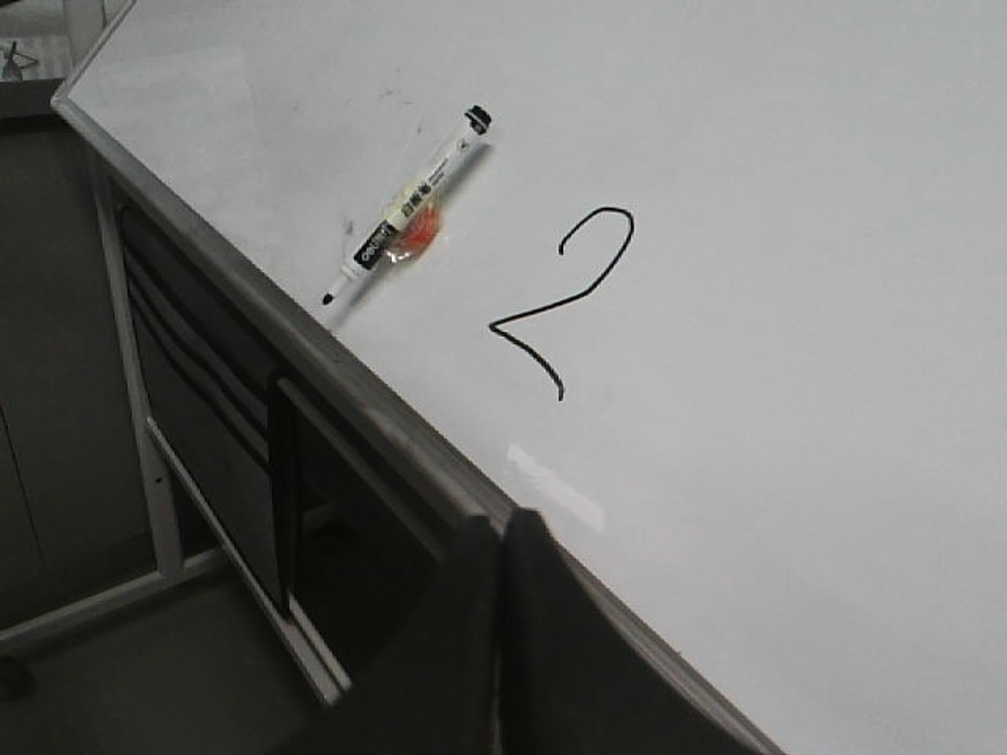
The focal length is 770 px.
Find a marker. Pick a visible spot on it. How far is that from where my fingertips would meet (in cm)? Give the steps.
Where the fingertips would meet: pixel (514, 570), depth ~ 11.7 cm
Marker: pixel (414, 197), depth ~ 41.7 cm
Forward = object depth - fingertip depth = 41.7 - 11.7 = 30.0 cm
Right of the fingertips ~ -5.2 cm
Down from the fingertips ~ -12.0 cm
Distance = sqrt(forward**2 + right**2 + down**2) = sqrt(30.0**2 + (-5.2)**2 + (-12.0)**2) = 32.7 cm
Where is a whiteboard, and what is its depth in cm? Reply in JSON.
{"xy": [767, 455], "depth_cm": 28.6}
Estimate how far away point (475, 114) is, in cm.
41.0
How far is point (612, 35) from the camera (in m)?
0.412
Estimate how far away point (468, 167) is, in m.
0.435
